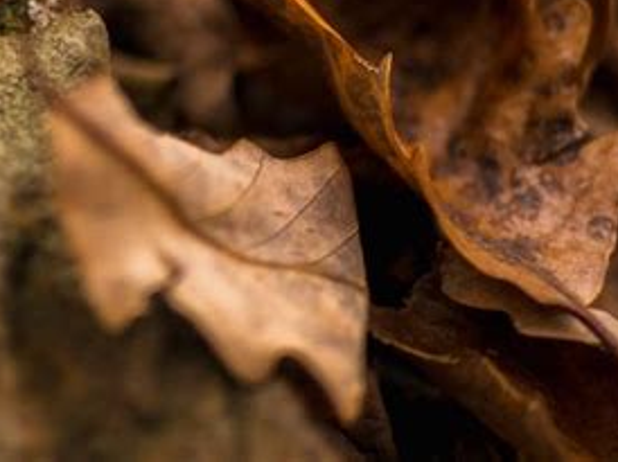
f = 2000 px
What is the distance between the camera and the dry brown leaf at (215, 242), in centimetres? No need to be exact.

19 centimetres

